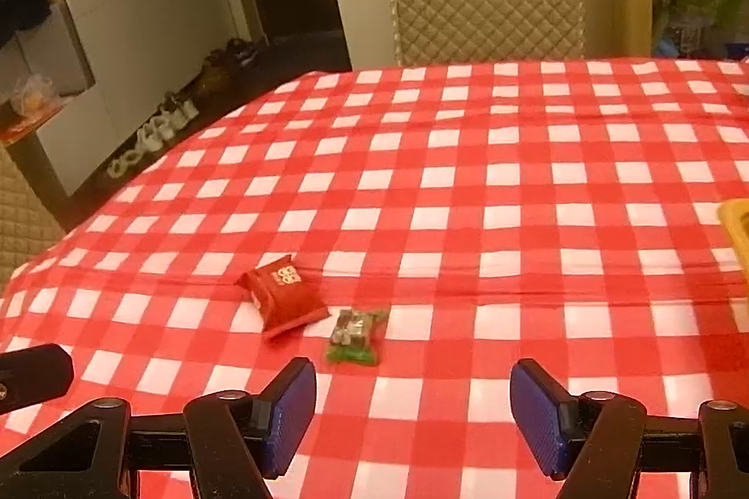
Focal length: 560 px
With the camera held level facing south, which way from centre lies the red-checked worktop near x=489, y=184, east or west?
(a) east
(b) west
Answer: b
Which way does the red-checked worktop near x=489, y=184 travel if it's shoved inward, toward the photo's middle, right or left?
(a) left
(b) right
Answer: a
